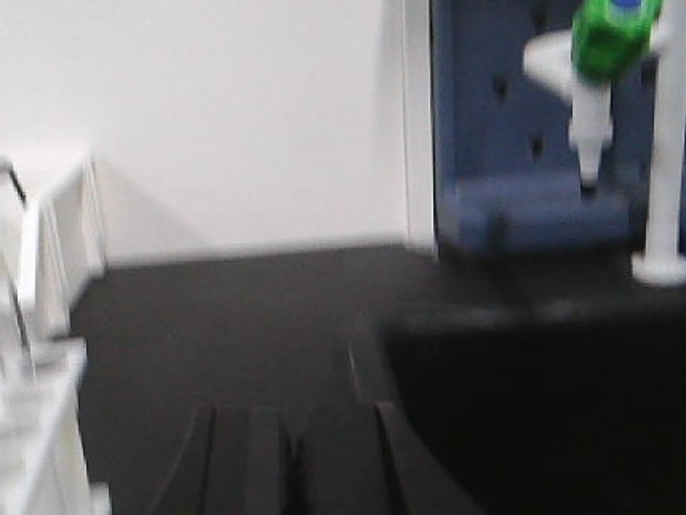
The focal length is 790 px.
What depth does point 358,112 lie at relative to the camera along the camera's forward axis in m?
0.791

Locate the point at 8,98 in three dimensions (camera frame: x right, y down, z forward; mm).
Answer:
(-325, -155, 757)

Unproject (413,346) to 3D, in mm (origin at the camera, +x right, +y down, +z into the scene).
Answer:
(55, 70, 627)

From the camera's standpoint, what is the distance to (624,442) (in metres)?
0.670

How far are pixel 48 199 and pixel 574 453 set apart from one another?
47.8cm

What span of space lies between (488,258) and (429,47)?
0.683 feet

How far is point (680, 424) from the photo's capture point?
669 mm

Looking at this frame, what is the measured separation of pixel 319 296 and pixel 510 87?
275 millimetres

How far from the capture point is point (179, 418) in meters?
0.522

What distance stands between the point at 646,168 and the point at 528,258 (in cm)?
16.5

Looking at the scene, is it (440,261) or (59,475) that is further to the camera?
(440,261)

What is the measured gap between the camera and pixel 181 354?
0.609m

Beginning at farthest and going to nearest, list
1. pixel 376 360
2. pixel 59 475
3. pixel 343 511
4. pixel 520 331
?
pixel 520 331, pixel 376 360, pixel 59 475, pixel 343 511

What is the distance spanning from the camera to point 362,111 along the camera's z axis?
31.14 inches

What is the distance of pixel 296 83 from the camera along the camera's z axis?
77.7cm

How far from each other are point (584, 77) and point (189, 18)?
1.365 ft

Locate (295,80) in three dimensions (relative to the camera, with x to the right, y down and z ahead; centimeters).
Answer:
(-4.7, -17.3, 77.5)

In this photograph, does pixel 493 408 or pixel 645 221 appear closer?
pixel 493 408

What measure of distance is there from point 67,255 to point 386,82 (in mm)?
346

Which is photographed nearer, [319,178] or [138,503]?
[138,503]

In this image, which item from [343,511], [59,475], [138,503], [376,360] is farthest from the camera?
[376,360]

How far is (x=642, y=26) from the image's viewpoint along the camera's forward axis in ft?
1.394

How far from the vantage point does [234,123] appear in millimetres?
784
